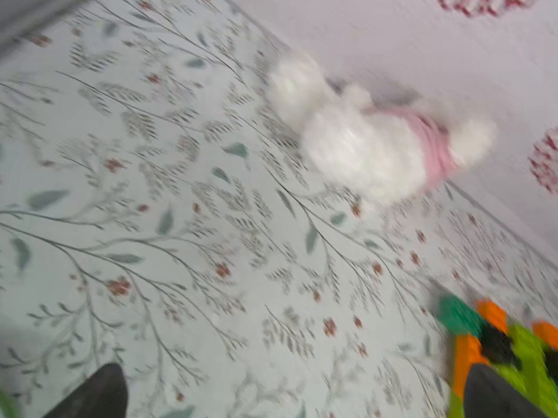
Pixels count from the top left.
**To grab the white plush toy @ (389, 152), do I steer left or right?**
right

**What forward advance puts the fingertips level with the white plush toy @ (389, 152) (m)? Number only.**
0.283

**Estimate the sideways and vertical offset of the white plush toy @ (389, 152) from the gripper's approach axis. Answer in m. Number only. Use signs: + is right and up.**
(0.095, -0.055)

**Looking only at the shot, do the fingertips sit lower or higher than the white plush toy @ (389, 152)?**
lower

